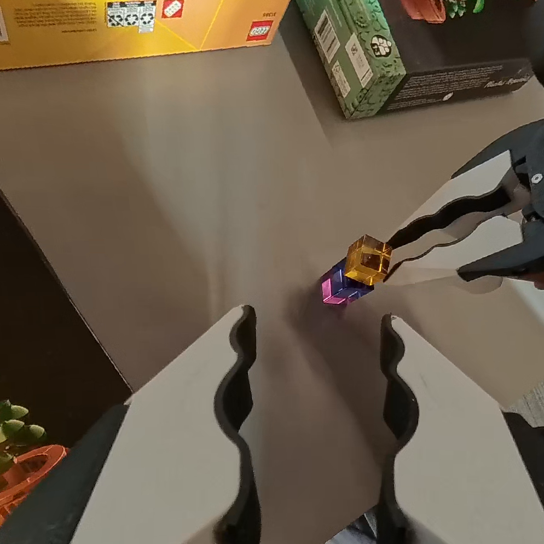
**Question:** What distance separates point column 263, row 175 from the camera? I need it in cm.
**Answer:** 39.8 centimetres

**Question:** What distance separates point column 195, row 409 from the camera? I need it in cm.
**Answer:** 9.2 centimetres

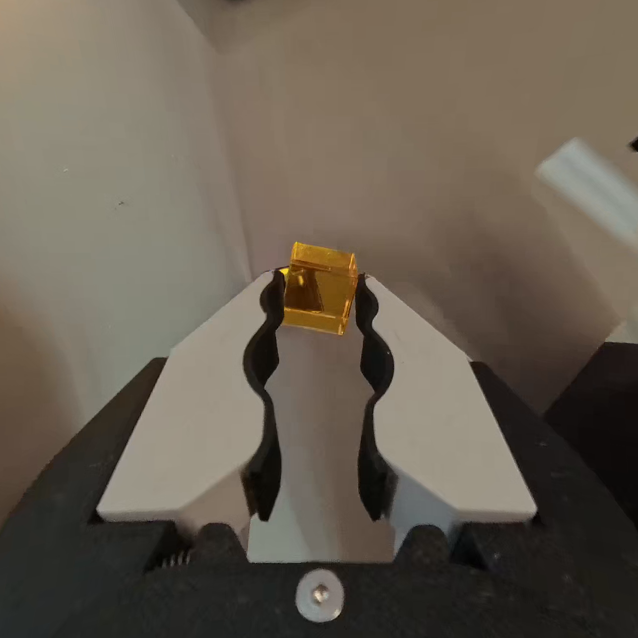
**Question:** What distance separates point column 571, row 183 from the camera? I need it in cm.
**Answer:** 29.5 centimetres

**Question:** What distance separates point column 223, row 65 from the camera? I need it in cm.
**Answer:** 22.7 centimetres

